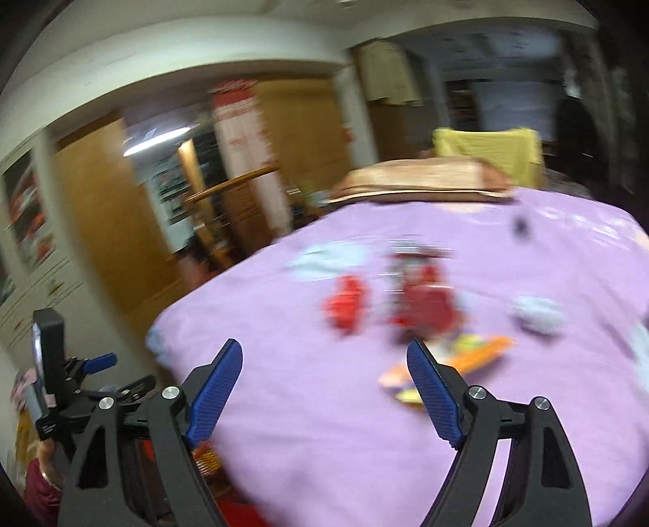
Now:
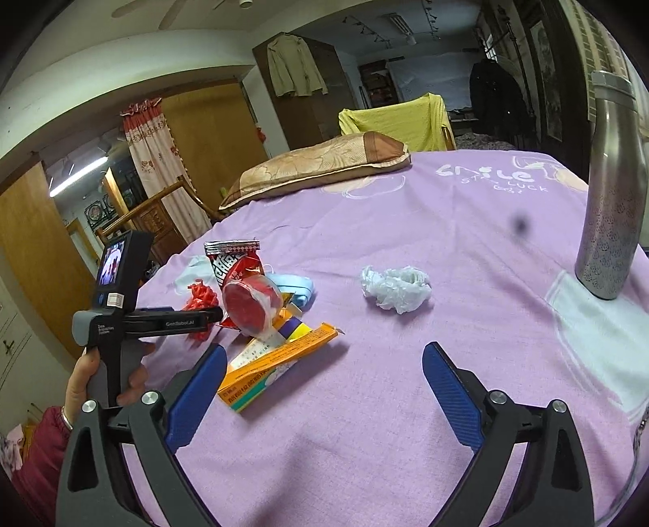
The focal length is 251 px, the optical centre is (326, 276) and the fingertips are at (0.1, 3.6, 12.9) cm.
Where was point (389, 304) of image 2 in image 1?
[536, 326]
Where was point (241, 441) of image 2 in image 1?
[415, 437]
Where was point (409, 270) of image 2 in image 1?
[550, 302]
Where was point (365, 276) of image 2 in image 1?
[519, 300]
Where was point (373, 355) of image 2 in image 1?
[526, 367]
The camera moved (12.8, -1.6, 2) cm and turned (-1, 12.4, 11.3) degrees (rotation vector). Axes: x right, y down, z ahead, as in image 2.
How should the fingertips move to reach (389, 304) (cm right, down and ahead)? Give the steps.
Match in image 1: (536, 326)
Lens distortion: too large to triangulate
Estimated depth ≈ 21.2 cm
Right of the camera = (x - centre x) × depth / focal length = (389 - 326) × 21.2 / 251 = 5.3 cm
Down from the camera = (y - centre y) × depth / focal length = (304 - 276) × 21.2 / 251 = 2.4 cm
Offset = (right, down, depth) - fingertips = (5.3, 2.4, 21.2) - (0.1, 3.6, 12.9) = (5.2, -1.2, 8.3) cm
Between the fingers? no
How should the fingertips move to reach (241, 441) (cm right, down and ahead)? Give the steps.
Match in image 1: (415, 437)
Lens distortion: too large to triangulate
Estimated depth ≈ 15.5 cm
Right of the camera ≈ -6.5 cm
Down from the camera ≈ 12.7 cm
Offset = (right, down, depth) - fingertips = (-6.5, 12.7, 15.5) - (0.1, 3.6, 12.9) = (-6.6, 9.1, 2.6) cm
Between the fingers? no
